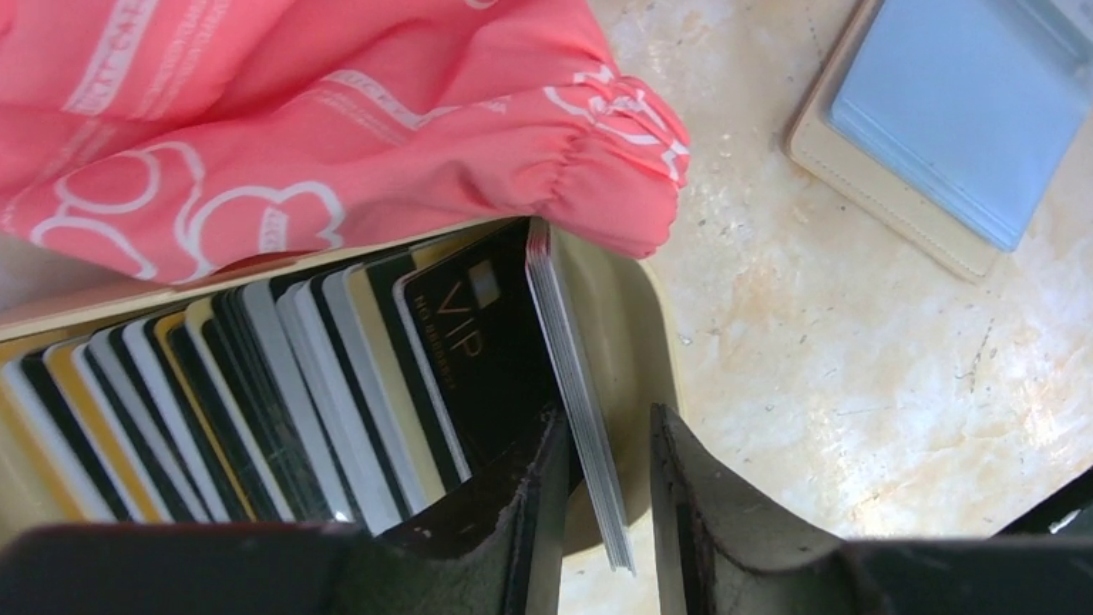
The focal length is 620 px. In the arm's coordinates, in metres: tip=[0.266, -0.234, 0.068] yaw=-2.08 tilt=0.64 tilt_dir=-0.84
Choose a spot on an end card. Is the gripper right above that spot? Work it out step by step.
End card: at (567, 339)
Spot straight below the gripper: (607, 416)
Gap right in the image ≈ -0.010 m
Gap up in the image ≈ 0.020 m
Image right, in the arm's axes = (cos(yaw), sin(yaw)) = (cos(-2.08), sin(-2.08)) = (-0.487, -0.873)
Image up, in the arm's axes = (-sin(yaw), cos(yaw)) = (0.873, -0.487)
Move = gap right * image right + gap up * image up = -0.010 * (-0.487, -0.873) + 0.020 * (0.873, -0.487) = (0.022, -0.001) m
New position = tip + move = (0.266, -0.234) + (0.022, -0.001) = (0.288, -0.235) m
Length of the move = sqrt(0.022^2 + (-0.001)^2) = 0.022 m
Lined up (within 0.02 m)? 0.022 >= 0.02, so no
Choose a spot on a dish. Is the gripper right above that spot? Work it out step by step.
Dish: at (636, 339)
Spot straight below the gripper: (607, 416)
Gap right in the image ≈ 0.014 m
Gap up in the image ≈ 0.011 m
Image right, in the arm's axes = (cos(yaw), sin(yaw)) = (cos(-2.08), sin(-2.08)) = (-0.487, -0.873)
Image up, in the arm's axes = (-sin(yaw), cos(yaw)) = (0.873, -0.487)
Move = gap right * image right + gap up * image up = 0.014 * (-0.487, -0.873) + 0.011 * (0.873, -0.487) = (0.003, -0.018) m
New position = tip + move = (0.266, -0.234) + (0.003, -0.018) = (0.269, -0.252) m
Length of the move = sqrt(0.003^2 + (-0.018)^2) = 0.018 m
Lined up (within 0.02 m)? 0.018 < 0.02, so yes
